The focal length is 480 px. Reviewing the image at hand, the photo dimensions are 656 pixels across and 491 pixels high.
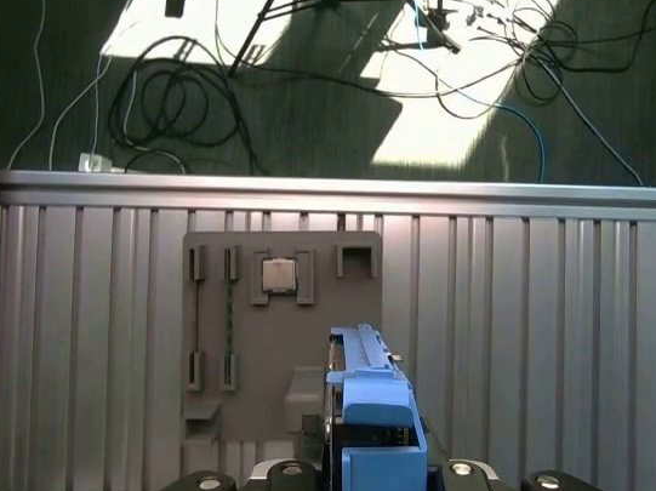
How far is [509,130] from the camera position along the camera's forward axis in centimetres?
137.6

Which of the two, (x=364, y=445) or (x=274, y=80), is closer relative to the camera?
(x=364, y=445)

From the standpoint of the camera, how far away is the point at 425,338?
510mm

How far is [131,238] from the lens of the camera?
20.31 inches

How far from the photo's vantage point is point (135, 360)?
510 millimetres

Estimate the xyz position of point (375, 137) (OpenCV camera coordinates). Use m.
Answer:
(0.136, -0.310, 1.376)

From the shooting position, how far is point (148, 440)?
507 millimetres

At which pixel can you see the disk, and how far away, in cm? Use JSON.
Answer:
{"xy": [374, 420], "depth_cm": 11.6}

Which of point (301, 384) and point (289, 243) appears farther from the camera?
point (289, 243)

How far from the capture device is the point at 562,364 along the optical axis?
1.664ft

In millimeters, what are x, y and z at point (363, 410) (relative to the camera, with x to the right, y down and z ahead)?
(9, 40, 116)

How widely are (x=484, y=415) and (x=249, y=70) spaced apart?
1.178 metres

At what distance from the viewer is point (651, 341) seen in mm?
508

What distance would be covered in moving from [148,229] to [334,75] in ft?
3.300

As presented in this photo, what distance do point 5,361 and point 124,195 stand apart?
216 mm

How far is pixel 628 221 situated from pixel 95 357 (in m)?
0.595

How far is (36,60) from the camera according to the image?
4.555 feet

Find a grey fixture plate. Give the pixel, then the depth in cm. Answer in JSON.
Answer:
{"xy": [245, 366], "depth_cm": 50.0}

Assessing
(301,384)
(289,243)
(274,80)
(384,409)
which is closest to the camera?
(384,409)
